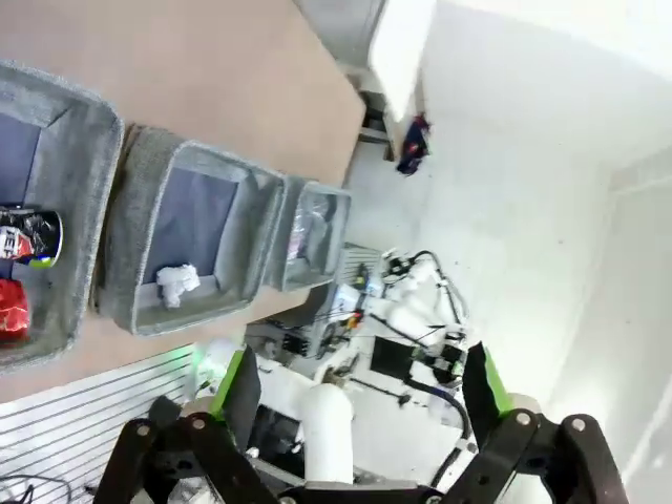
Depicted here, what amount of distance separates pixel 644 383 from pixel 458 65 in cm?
246.8

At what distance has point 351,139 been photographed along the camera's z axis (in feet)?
3.348

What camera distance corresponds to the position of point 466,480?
7.1cm

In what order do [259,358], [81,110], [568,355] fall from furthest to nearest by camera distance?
[568,355]
[259,358]
[81,110]

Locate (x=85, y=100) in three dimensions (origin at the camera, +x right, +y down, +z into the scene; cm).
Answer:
(-19.3, -11.9, 22.4)

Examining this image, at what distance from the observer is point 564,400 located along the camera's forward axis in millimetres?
2686

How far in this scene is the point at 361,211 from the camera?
11.992 ft

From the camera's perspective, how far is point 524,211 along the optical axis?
3.184 m

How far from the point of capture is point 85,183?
267 mm

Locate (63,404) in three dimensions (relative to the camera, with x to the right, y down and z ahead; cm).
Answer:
(-47.9, 25.4, 49.6)

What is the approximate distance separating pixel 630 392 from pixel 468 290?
181.2cm

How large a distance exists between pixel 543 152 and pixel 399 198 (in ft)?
4.754

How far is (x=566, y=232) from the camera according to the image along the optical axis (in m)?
3.060

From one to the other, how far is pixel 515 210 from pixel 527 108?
37.84 inches

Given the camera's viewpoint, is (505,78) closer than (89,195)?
No

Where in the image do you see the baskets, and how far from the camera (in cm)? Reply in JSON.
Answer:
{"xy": [121, 232], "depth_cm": 34.7}

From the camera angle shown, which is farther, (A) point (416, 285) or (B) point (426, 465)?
(B) point (426, 465)

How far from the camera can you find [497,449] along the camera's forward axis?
80 millimetres
